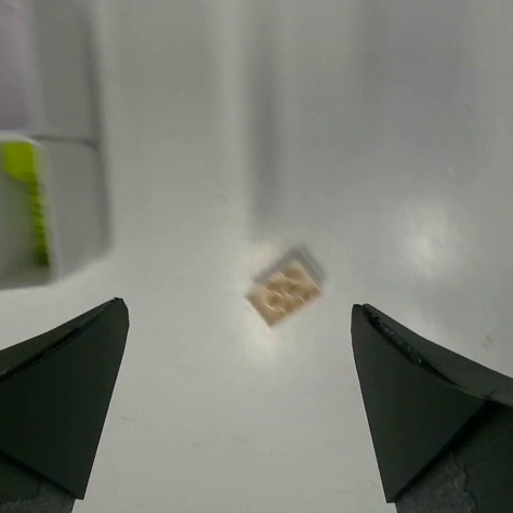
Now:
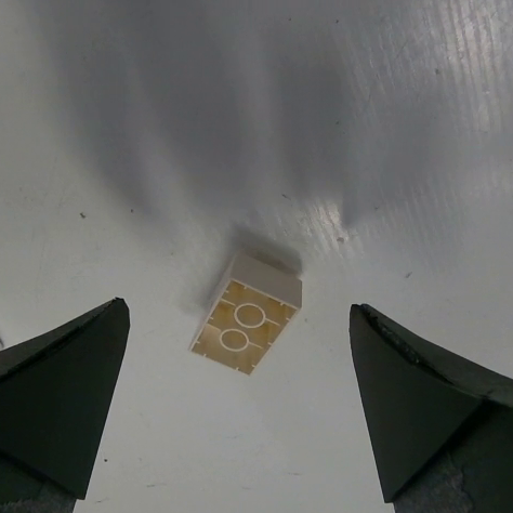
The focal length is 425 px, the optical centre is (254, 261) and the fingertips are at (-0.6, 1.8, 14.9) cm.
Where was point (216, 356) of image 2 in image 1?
[258, 308]
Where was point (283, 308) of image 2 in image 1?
[309, 290]
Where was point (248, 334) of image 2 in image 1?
[282, 301]
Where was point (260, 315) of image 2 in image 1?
[294, 292]
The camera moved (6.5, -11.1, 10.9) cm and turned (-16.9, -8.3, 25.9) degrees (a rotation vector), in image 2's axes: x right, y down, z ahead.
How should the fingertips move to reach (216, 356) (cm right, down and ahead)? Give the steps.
Match in image 1: (258, 308)
Lens distortion: small
With the camera's turn undone = (258, 308) rotated by (16.9, 8.3, -25.9) degrees = (311, 165)
Shift in y = 165 - 356 = -191 px
Pixels from centre = 165 - 261 = -96 px
Depth = (focal length * move down - pixels from centre * move ahead) / shift = (425 * (-11.1) - (-96) * 10.9) / (-191) = (-4717.5 - (-1046.4)) / (-191) = -3671.1 / (-191) = 19.2 cm
Right of the camera = (x - centre x) * depth / focal length = (216 - 254) * 19.2 / 425 = -1.7 cm
Down from the camera = (y - centre y) * depth / focal length = (356 - 261) * 19.2 / 425 = 4.3 cm
From the fingertips = (right, down, depth) - fingertips = (-1.7, 4.3, 19.2) - (-0.6, 1.8, 14.9) = (-1.1, 2.5, 4.3) cm
Between the fingers? no
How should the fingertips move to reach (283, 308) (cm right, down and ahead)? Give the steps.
Match in image 1: (309, 290)
Lens distortion: small
With the camera's turn undone = (309, 290) rotated by (16.9, 8.3, -25.9) degrees = (353, 122)
Shift in y = 122 - 308 = -186 px
Pixels from centre = 122 - 261 = -139 px
Depth = (focal length * move down - pixels from centre * move ahead) / shift = (425 * (-11.1) - (-139) * 10.9) / (-186) = (-4717.5 - (-1515.1)) / (-186) = -3202.4 / (-186) = 17.2 cm
Right of the camera = (x - centre x) * depth / focal length = (283 - 254) * 17.2 / 425 = 1.2 cm
Down from the camera = (y - centre y) * depth / focal length = (308 - 261) * 17.2 / 425 = 1.9 cm
From the fingertips = (right, down, depth) - fingertips = (1.2, 1.9, 17.2) - (-0.6, 1.8, 14.9) = (1.8, 0.1, 2.3) cm
Between the fingers? no
